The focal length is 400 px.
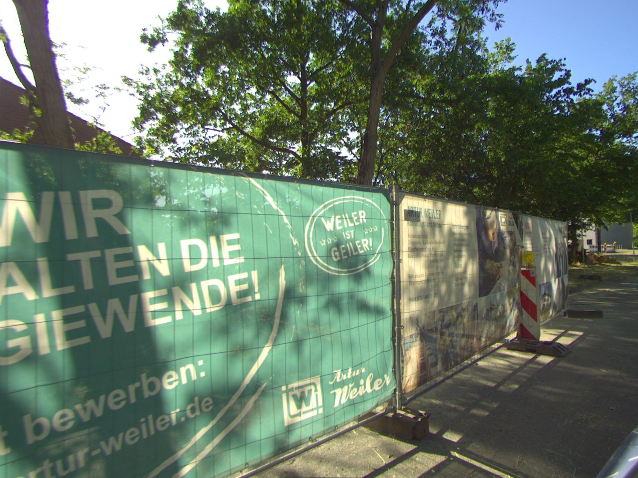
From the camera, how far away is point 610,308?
29.3 ft

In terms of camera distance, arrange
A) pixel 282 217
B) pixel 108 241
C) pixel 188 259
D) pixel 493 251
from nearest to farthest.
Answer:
pixel 108 241
pixel 188 259
pixel 282 217
pixel 493 251

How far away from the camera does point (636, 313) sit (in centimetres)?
822

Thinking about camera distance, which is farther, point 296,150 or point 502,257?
point 296,150

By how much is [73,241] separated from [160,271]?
0.42m

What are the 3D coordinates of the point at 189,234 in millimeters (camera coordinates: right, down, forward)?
(-736, -26, 2268)

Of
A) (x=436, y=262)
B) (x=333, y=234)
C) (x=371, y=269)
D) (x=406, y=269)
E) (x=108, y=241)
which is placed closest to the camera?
(x=108, y=241)

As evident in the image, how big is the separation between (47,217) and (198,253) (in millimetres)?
730

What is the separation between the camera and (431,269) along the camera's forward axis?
380 cm

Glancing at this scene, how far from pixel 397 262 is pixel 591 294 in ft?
36.4

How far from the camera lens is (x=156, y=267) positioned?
212 cm

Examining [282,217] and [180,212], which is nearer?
[180,212]

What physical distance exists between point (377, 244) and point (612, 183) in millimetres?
23109

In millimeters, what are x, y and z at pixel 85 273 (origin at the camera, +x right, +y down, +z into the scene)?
(-1120, 157, 1926)

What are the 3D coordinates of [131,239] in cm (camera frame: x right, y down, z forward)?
(-96, 0, 206)

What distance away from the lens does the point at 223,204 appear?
2.41 metres

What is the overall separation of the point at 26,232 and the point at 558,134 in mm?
19606

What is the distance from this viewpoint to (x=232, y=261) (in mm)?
2405

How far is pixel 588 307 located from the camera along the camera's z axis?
8.26m

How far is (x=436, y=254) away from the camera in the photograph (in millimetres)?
3875

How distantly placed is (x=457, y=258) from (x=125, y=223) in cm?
330

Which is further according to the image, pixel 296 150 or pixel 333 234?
pixel 296 150

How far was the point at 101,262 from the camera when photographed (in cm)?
198
